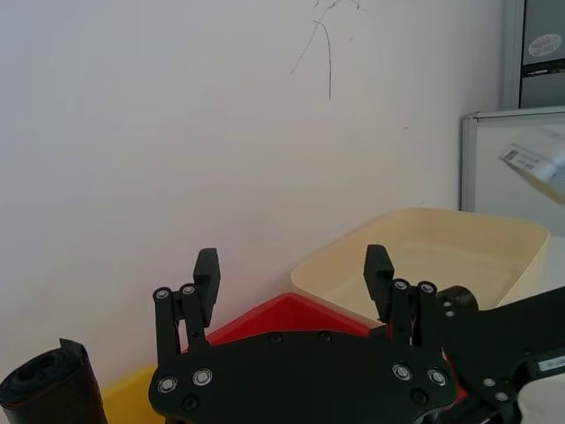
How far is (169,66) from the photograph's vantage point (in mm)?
344

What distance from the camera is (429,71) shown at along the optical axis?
2.180 feet

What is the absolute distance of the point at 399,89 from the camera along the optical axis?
0.608 metres

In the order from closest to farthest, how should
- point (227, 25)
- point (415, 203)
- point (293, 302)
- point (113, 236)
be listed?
point (113, 236)
point (227, 25)
point (293, 302)
point (415, 203)

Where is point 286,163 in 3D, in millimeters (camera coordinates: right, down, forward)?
(7, -66, 467)

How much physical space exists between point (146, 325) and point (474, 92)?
847 millimetres

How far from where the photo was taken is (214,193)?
403mm

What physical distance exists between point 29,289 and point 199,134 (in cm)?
21.3

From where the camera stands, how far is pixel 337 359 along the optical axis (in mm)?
114

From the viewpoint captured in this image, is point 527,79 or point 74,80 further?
point 527,79

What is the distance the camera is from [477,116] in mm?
750

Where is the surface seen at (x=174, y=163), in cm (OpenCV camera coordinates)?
(-11.2, -5.1, 36.4)

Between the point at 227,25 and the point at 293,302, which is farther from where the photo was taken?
the point at 293,302

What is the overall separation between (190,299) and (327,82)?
1.377ft

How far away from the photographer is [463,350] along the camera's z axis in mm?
219

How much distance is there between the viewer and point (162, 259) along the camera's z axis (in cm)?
37.4

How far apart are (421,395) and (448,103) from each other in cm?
76.1

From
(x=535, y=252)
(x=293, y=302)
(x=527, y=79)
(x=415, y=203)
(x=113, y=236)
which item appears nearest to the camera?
(x=113, y=236)

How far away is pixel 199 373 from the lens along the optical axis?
111 millimetres

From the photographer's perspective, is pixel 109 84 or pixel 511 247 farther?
pixel 511 247

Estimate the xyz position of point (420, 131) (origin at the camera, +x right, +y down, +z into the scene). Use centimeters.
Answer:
(27.2, -15.9, 67.6)

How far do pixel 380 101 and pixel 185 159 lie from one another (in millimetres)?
361

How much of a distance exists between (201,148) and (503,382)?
32.9 centimetres
